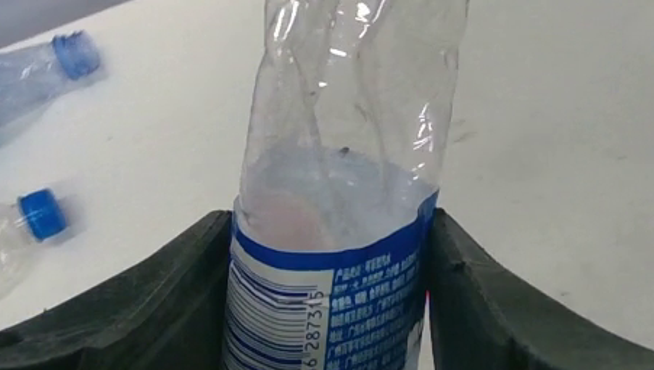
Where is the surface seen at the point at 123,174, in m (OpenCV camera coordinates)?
(-0.139, -0.007, 0.437)

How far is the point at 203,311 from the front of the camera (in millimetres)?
108

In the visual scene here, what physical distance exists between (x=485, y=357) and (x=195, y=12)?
0.44 meters

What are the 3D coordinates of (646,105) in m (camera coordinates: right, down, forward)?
(0.234, -0.058, 0.446)

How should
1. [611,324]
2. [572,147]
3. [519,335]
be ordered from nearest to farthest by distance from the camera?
1. [519,335]
2. [611,324]
3. [572,147]

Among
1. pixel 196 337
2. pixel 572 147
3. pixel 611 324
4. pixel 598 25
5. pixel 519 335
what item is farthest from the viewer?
pixel 598 25

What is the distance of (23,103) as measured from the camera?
0.45 metres

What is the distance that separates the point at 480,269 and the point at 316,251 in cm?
2.8

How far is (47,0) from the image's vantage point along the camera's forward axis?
459mm

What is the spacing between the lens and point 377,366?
11.7 cm

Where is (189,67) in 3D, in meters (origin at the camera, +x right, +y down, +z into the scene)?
(-0.101, -0.087, 0.462)

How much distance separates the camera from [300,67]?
4.43 inches

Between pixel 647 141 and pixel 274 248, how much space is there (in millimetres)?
408

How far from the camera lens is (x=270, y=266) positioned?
0.11m

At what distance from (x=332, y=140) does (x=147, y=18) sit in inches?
15.89

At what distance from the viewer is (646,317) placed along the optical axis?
400 millimetres

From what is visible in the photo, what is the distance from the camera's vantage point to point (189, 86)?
457 mm

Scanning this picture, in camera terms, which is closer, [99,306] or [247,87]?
[99,306]

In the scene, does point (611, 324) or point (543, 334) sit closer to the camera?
point (543, 334)

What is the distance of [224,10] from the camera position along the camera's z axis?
47.6 cm

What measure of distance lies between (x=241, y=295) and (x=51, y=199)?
328mm

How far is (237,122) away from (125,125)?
0.259 ft

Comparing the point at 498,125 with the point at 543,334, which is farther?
the point at 498,125
